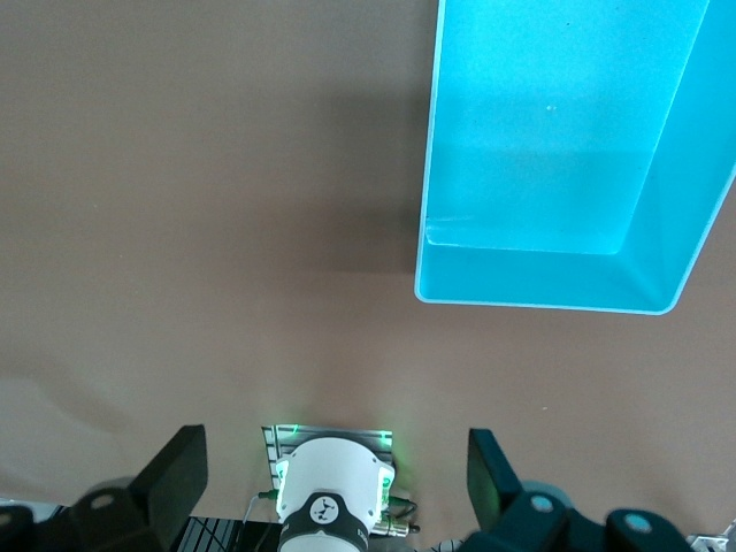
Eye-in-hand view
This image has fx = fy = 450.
Q1. How far is the surface at 710,369 to the surface at 708,438 (meters)?
A1. approx 0.135 metres

Q2. camera to the box at 539,303 distance pls
Measure in meters.
A2. Roughly 0.413 metres from the viewpoint.

